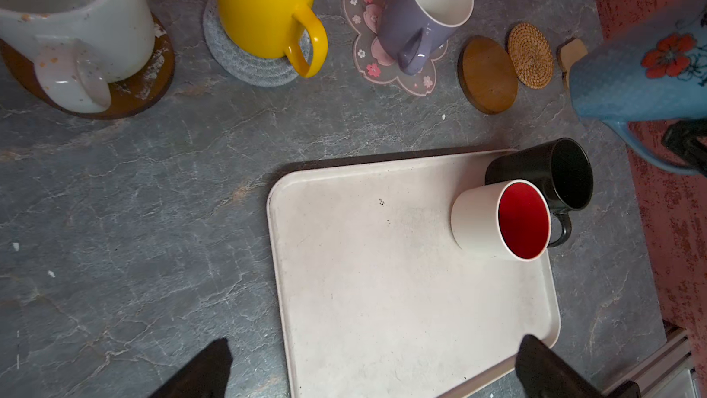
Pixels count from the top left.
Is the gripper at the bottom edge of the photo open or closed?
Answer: The gripper is open.
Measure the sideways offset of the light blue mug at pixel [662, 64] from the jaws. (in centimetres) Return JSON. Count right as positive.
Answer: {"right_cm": 19.8}
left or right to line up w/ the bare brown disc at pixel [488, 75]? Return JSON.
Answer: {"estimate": "right"}
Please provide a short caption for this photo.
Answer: Assorted mugs and coasters around a tray
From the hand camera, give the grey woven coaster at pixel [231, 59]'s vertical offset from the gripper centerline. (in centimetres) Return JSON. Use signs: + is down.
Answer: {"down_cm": -6.2}
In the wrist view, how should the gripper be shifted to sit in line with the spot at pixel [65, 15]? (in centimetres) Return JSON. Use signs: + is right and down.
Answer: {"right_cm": -17.0, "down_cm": -9.5}
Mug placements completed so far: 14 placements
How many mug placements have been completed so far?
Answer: So far, 14 placements have been completed.
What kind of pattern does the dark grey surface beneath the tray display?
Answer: The surface displays a stone-like pattern with pale veins.
